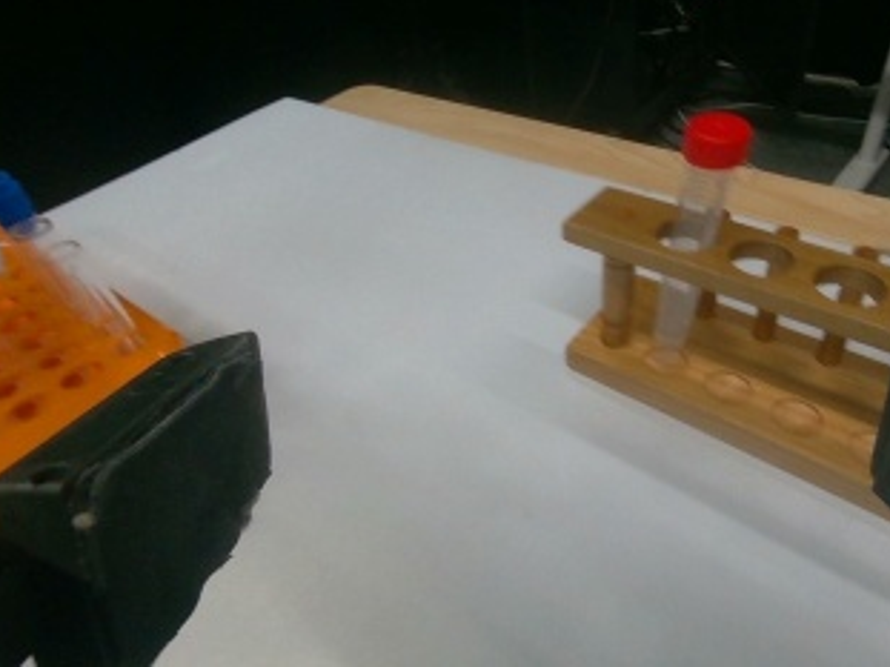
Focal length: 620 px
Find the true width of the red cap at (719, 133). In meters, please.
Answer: around 0.019 meters
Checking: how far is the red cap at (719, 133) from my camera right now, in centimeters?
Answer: around 20.0 centimeters
